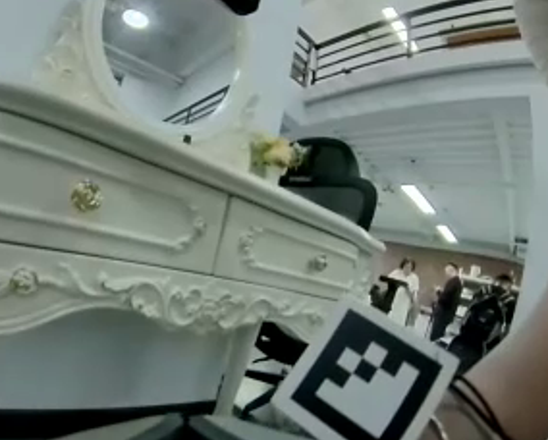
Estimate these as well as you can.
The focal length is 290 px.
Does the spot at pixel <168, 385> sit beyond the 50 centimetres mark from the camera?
yes
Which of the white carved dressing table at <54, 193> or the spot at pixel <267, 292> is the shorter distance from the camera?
the white carved dressing table at <54, 193>
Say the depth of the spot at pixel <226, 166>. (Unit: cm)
39 centimetres
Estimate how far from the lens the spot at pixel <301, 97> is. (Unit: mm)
3677 millimetres
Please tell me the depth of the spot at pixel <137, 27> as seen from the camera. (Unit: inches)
28 inches
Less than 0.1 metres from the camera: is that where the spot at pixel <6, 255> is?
no
